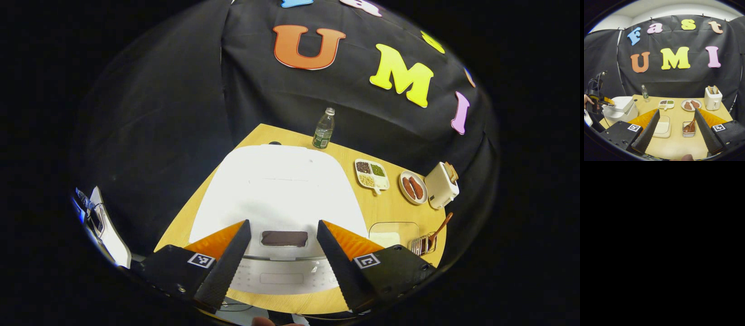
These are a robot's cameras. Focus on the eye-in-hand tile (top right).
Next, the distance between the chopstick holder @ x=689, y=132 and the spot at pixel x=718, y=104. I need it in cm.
around 36.6 centimeters

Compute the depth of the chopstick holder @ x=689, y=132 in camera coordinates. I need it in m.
around 0.266 meters

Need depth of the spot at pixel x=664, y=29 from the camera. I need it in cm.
around 78.5 centimeters

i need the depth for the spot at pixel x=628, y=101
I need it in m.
around 0.475 meters

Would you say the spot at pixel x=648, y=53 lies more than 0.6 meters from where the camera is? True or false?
true

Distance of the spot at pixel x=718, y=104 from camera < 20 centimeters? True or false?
false

